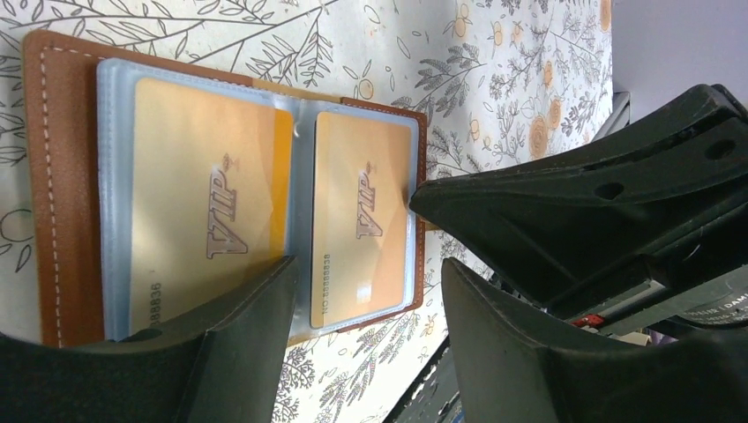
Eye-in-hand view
**Question:** Tell me how far into the scene the brown leather card holder at [54, 176] sits, measured from the camera. (in centimeters)
**Answer:** roughly 9.5 cm

**Question:** Is the target, the brown leather card holder at [54, 176], left or right of where the fingers are?
**Answer:** left

